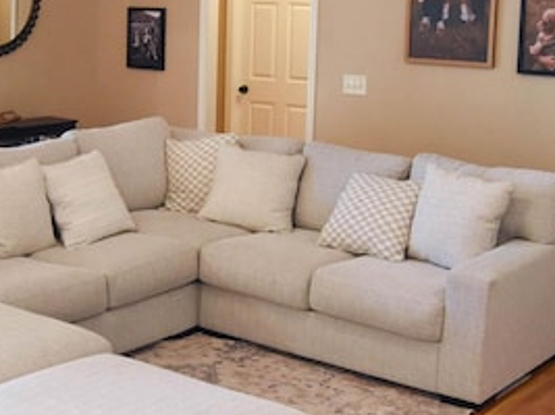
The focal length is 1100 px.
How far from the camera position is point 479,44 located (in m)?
6.20

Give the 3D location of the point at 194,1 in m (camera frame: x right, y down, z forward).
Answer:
(-0.55, -1.37, 7.26)

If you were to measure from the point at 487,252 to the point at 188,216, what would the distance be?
163 cm

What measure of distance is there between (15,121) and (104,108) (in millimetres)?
941

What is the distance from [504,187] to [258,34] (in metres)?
3.50

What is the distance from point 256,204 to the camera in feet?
18.0

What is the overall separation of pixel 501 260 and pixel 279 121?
3.50 metres

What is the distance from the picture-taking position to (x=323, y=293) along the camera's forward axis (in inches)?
189

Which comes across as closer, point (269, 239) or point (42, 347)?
point (42, 347)

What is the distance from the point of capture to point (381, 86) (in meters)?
6.58

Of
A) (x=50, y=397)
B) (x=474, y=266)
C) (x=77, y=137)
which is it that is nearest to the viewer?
(x=50, y=397)

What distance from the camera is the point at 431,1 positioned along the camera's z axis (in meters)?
6.32

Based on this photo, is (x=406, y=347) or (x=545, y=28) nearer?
(x=406, y=347)

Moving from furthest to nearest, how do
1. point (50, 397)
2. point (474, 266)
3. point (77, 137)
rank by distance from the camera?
point (77, 137)
point (474, 266)
point (50, 397)

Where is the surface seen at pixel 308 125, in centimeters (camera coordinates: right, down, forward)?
(19, -51, 689)

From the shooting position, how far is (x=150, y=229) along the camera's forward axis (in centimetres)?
543

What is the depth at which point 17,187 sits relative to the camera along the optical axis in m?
4.90

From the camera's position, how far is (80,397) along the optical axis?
10.7 feet

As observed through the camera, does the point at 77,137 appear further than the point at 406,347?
Yes

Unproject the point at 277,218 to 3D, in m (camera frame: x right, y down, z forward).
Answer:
(0.00, 0.06, 5.46)

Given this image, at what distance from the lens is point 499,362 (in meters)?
4.68

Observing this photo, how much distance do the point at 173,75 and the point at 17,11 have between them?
1.13 meters

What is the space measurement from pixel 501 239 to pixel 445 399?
834 mm
